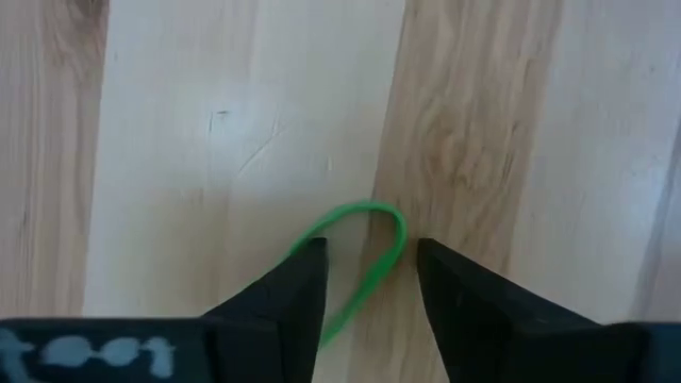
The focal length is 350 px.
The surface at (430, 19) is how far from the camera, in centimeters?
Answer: About 10.1 centimeters from the camera.
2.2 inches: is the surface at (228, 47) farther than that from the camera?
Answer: yes
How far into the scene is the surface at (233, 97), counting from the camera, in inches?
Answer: About 4.1 inches from the camera.
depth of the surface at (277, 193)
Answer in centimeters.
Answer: About 10.8 centimeters.
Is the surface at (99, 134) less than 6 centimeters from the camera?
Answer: no
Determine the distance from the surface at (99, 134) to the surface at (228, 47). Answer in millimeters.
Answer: I get 48 millimeters.
